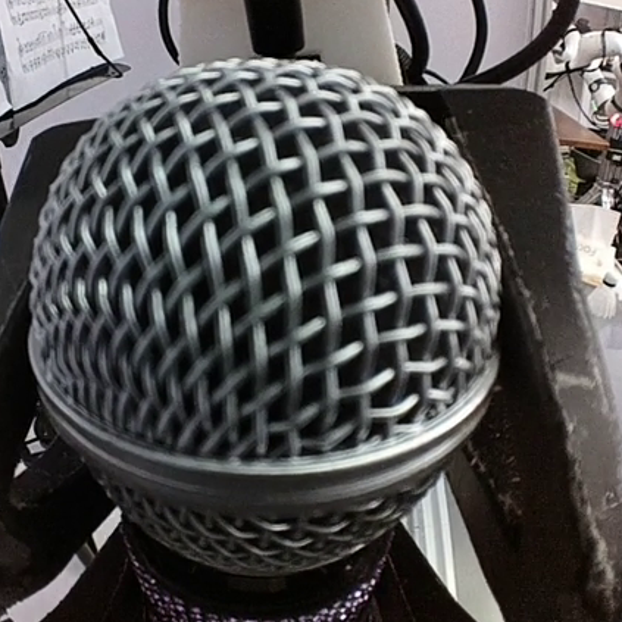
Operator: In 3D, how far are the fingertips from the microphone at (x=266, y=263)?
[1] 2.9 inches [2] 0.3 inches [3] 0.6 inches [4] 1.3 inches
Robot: 1
